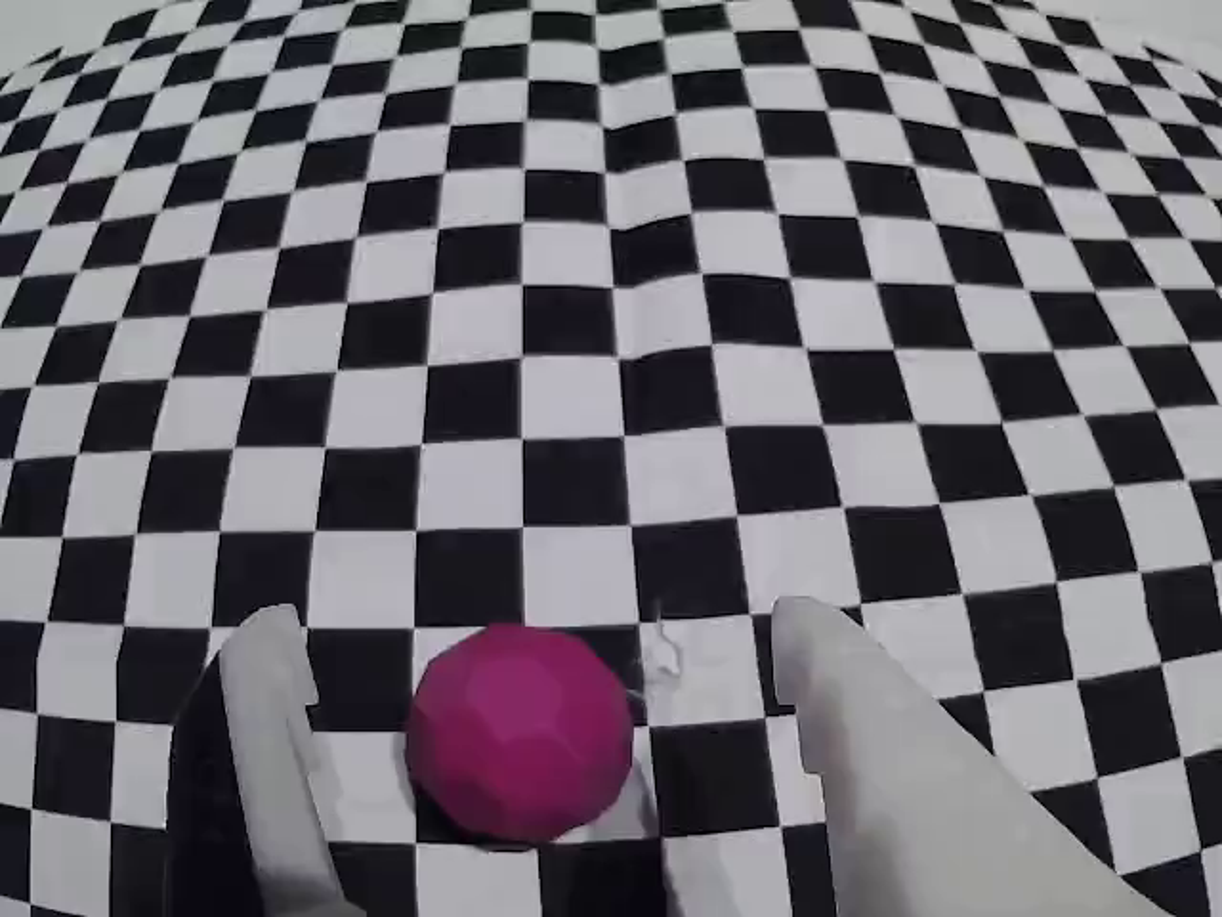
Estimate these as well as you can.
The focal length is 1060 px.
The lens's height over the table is 16.7 centimetres.
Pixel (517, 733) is 3.2 centimetres above the table.
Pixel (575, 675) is 2.9 centimetres above the table.
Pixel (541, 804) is 2.5 centimetres above the table.
